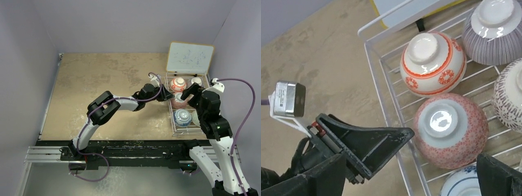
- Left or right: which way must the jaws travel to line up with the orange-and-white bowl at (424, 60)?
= right
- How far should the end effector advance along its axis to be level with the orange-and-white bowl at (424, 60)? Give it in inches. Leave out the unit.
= 8.6
